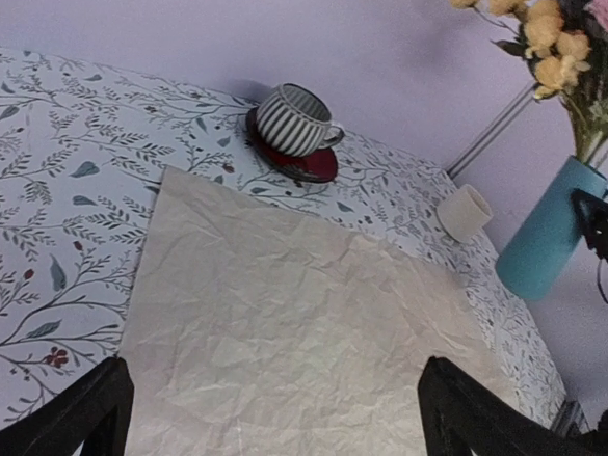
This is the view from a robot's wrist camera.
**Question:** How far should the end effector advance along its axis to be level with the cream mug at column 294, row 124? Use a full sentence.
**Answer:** Measured along the approach axis, the fingertips are short of the cream mug at column 294, row 124 by 38 cm.

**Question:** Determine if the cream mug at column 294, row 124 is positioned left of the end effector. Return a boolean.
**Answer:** false

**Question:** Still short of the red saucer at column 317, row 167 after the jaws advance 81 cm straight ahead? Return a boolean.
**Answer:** false

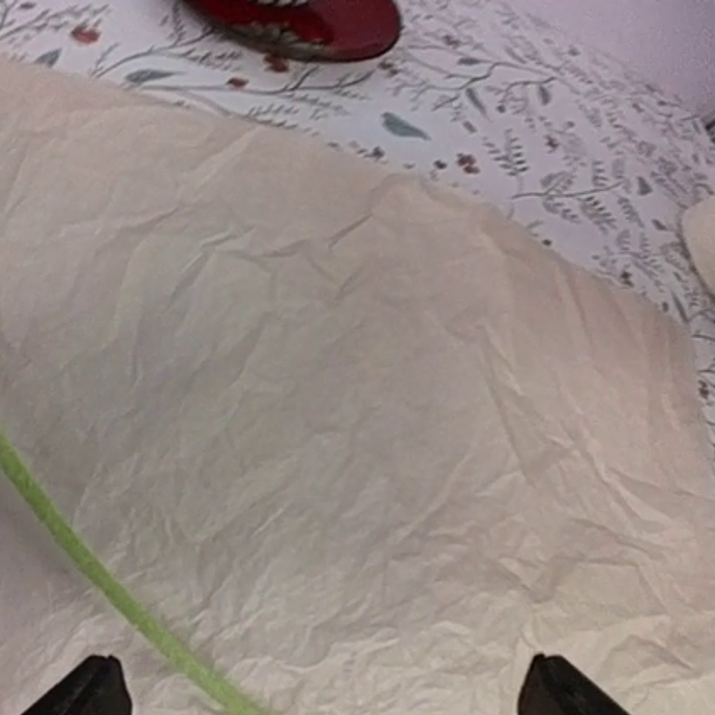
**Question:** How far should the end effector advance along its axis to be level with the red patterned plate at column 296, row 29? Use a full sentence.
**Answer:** Measured along the approach axis, the fingertips are short of the red patterned plate by 29 cm.

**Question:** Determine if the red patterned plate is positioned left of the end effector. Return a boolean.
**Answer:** true

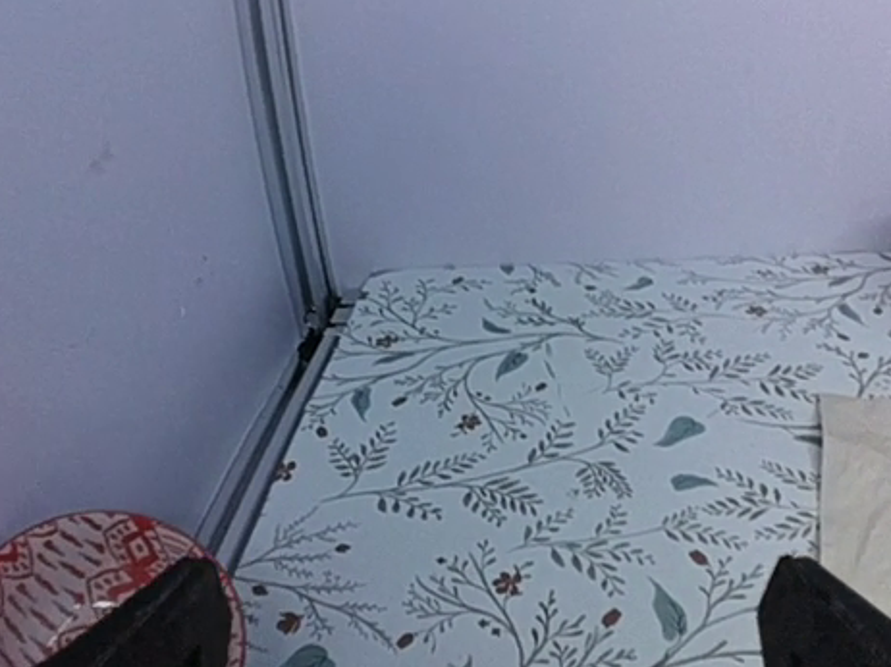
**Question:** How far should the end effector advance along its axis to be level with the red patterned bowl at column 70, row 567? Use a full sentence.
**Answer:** Measured along the approach axis, the fingertips are short of the red patterned bowl by 8 cm.

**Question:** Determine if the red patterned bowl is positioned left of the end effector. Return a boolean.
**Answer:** true

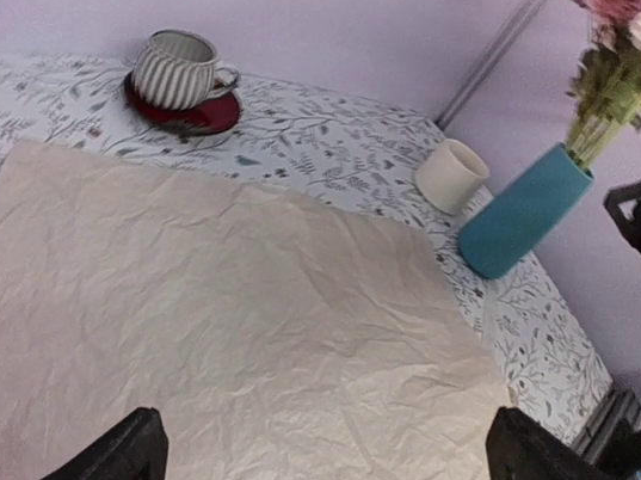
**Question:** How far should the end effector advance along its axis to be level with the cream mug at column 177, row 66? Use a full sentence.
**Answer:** Measured along the approach axis, the fingertips are short of the cream mug at column 177, row 66 by 38 cm.

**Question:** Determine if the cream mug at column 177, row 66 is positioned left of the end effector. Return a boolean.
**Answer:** true

